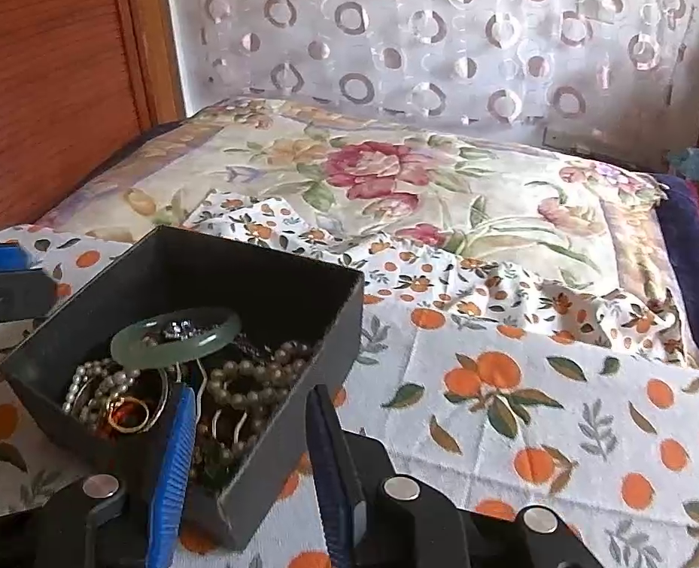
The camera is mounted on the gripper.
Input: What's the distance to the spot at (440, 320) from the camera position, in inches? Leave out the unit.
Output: 10.9
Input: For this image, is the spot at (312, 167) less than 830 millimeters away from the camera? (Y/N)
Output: N
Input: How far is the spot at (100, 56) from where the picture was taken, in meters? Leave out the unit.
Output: 0.989
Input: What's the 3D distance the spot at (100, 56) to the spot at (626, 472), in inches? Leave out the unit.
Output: 51.8
